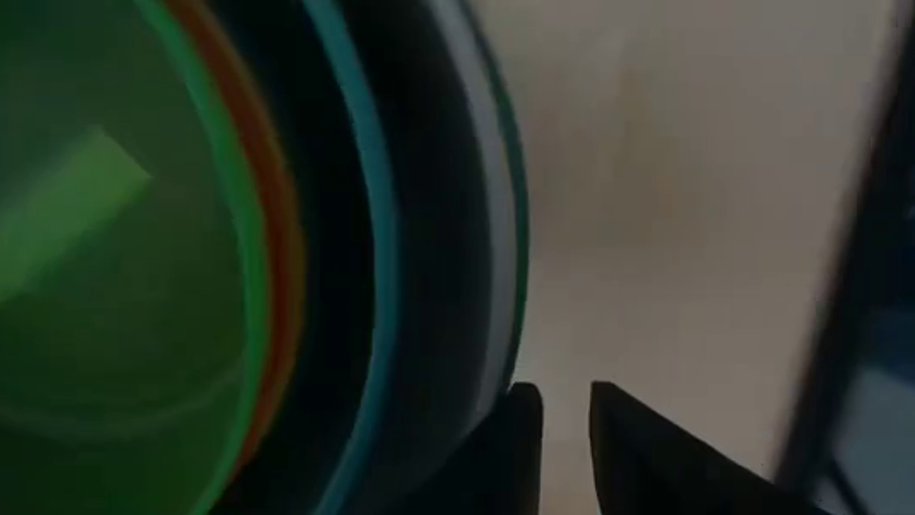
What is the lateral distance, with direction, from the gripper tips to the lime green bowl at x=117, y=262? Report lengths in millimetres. 131 millimetres left
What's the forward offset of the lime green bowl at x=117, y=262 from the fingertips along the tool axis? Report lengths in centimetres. 6 centimetres
